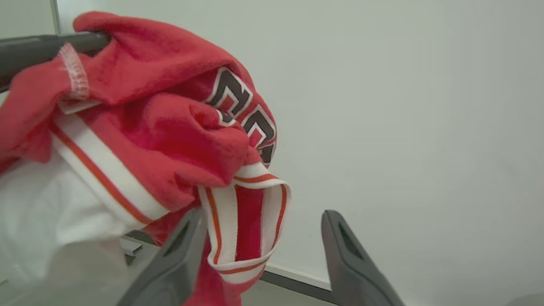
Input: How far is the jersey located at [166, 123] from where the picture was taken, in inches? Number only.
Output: 5.4
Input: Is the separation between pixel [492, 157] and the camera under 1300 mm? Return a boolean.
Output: true
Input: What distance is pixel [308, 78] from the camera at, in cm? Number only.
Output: 65.2
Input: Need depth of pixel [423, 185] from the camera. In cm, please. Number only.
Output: 59.8
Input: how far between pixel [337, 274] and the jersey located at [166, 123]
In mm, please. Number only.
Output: 100
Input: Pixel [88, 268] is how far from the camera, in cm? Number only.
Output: 13.6
